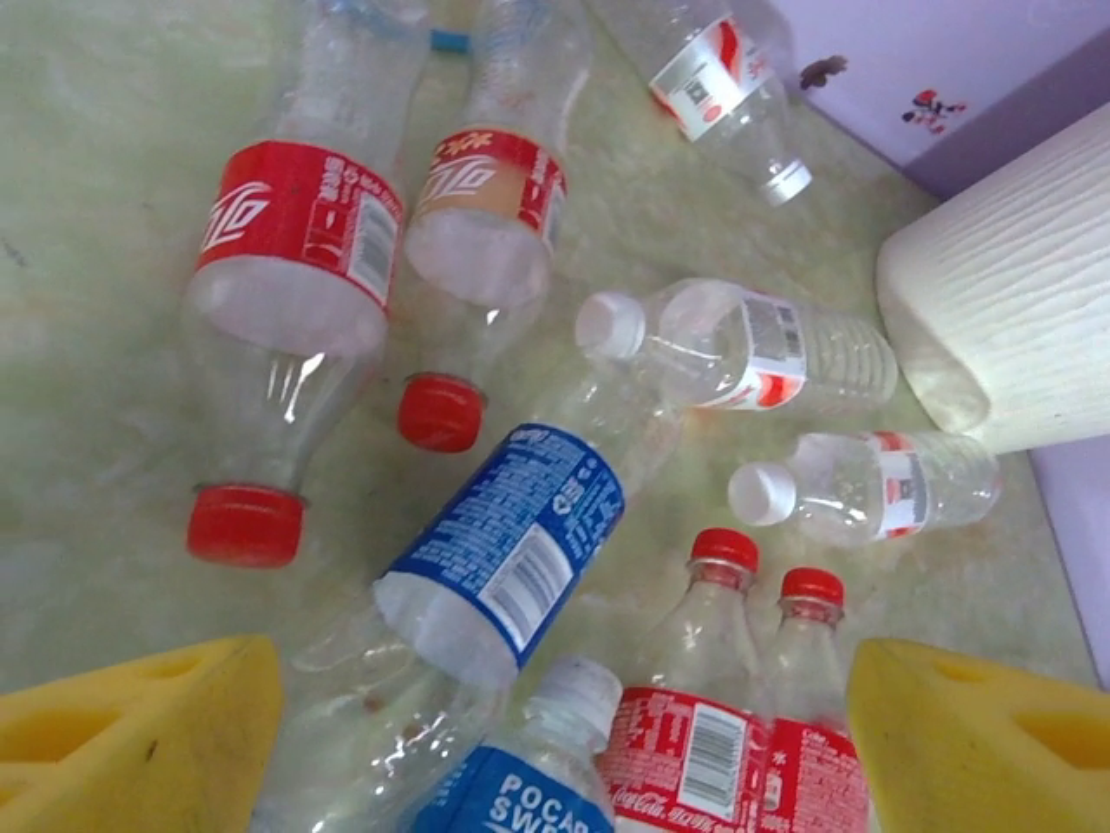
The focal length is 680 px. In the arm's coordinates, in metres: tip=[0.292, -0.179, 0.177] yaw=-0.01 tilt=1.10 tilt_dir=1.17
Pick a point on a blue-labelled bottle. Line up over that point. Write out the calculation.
Blue-labelled bottle: at (503, 556)
Spot straight below the gripper: (256, 688)
Offset right in the image ≈ 0.051 m
Offset up in the image ≈ 0.039 m
Image right, in the arm's axes = (cos(yaw), sin(yaw)) = (cos(-0.01), sin(-0.01)) = (1.000, -0.010)
Image up, in the arm's axes = (-sin(yaw), cos(yaw)) = (0.010, 1.000)
Move = offset right * image right + offset up * image up = 0.051 * (1.000, -0.010) + 0.039 * (0.010, 1.000) = (0.051, 0.038) m
Target = tip + move = (0.292, -0.179) + (0.051, 0.038) = (0.343, -0.141) m
Length of the move = sqrt(0.051^2 + 0.038^2) = 0.064 m
Lined up before moving (within 0.02 m)? 0.064 >= 0.02, so no
